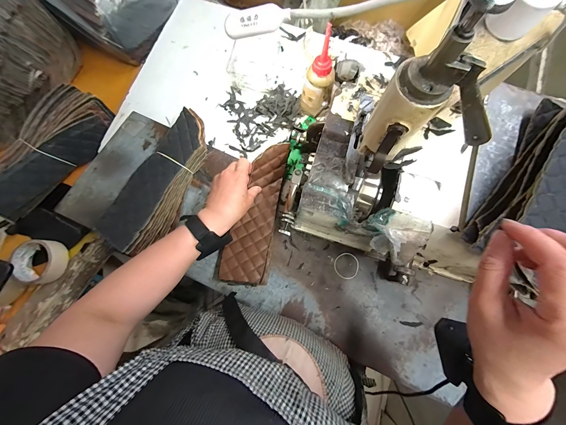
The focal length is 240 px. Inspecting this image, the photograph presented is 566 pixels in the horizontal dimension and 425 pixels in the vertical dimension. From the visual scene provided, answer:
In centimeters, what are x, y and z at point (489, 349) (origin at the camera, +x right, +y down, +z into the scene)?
(15.6, 10.3, 18.4)

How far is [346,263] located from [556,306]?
32.0 cm

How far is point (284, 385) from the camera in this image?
0.217 metres

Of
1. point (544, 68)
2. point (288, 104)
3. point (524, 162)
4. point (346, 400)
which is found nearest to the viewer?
point (346, 400)

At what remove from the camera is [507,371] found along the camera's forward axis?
0.179 m

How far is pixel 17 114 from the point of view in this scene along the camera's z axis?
1.763 ft

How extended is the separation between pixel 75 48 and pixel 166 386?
751mm

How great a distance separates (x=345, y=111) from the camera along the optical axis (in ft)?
1.244

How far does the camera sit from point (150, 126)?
518 mm

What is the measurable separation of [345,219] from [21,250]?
641 millimetres

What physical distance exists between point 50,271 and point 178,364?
468 millimetres

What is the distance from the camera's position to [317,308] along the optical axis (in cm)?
45.0

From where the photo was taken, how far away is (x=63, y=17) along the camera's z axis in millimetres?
519

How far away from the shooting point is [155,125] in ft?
1.701

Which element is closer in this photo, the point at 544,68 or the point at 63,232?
the point at 63,232

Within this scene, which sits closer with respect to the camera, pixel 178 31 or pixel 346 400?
pixel 346 400

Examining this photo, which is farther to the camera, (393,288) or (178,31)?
(178,31)

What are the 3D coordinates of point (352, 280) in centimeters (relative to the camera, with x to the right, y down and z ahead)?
(13.0, 12.7, 45.7)

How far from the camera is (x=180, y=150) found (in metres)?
0.452

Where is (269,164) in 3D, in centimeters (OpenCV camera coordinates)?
(-2.6, -9.1, 46.2)

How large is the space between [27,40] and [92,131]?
19.7 cm

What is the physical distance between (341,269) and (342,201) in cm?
16.6

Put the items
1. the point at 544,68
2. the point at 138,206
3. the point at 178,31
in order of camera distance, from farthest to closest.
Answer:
1. the point at 544,68
2. the point at 178,31
3. the point at 138,206
